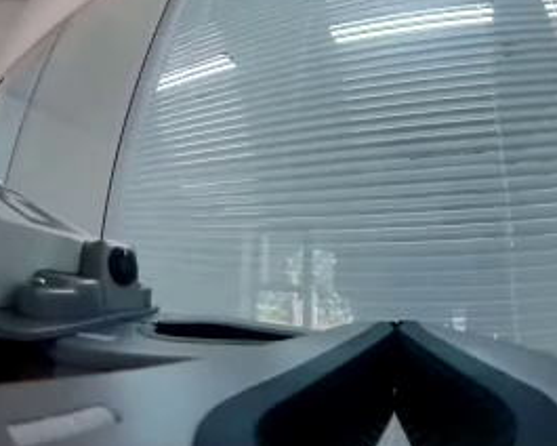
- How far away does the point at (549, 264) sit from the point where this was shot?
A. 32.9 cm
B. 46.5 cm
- A. 32.9 cm
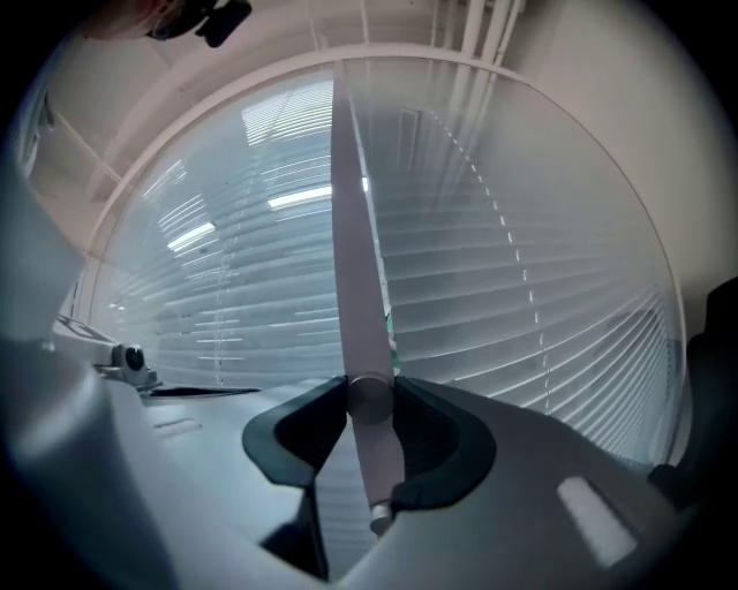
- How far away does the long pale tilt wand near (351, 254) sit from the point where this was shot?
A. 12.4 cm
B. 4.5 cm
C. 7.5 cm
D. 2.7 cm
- A. 12.4 cm
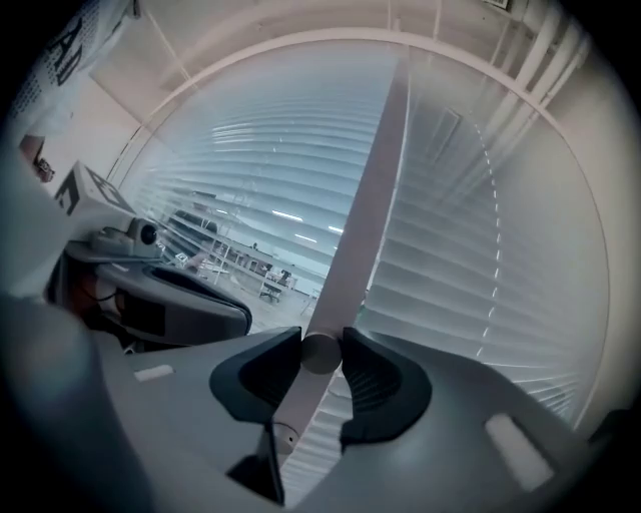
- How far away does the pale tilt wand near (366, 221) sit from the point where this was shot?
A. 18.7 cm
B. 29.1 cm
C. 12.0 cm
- C. 12.0 cm
